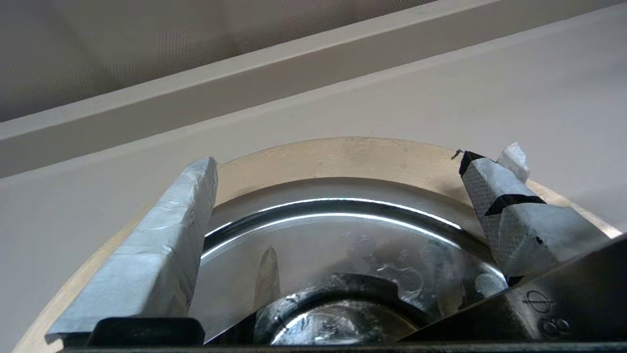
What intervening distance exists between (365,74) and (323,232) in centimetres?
10.1

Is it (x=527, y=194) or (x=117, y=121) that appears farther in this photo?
(x=117, y=121)

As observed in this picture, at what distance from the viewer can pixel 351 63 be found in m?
0.182

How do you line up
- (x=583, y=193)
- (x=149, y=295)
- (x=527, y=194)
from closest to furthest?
(x=149, y=295) → (x=527, y=194) → (x=583, y=193)

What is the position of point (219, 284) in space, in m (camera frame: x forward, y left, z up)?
(0.138, 0.042, -0.046)

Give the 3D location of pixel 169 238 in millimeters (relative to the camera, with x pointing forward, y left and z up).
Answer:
(80, 37, -15)

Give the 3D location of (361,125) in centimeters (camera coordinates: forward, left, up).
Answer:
(17.3, -2.5, 2.9)

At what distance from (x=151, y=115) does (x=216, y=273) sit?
0.314 feet

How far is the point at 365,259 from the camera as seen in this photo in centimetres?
13.6

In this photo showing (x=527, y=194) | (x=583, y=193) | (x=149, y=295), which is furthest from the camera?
(x=583, y=193)

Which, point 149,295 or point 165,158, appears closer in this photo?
point 149,295

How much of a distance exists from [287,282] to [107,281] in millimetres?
79

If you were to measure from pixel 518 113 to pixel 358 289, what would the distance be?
126 mm

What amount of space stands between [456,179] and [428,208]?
0.066 feet

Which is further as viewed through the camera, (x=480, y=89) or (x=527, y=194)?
(x=480, y=89)

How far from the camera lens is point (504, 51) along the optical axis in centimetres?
19.0

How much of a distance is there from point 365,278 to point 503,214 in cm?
6.1

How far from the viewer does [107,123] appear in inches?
6.69

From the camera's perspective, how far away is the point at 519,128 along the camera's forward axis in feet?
0.533

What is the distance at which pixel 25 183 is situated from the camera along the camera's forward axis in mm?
172

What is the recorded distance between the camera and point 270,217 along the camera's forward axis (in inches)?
5.87

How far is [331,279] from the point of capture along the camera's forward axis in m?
0.133

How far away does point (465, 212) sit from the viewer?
0.137 meters
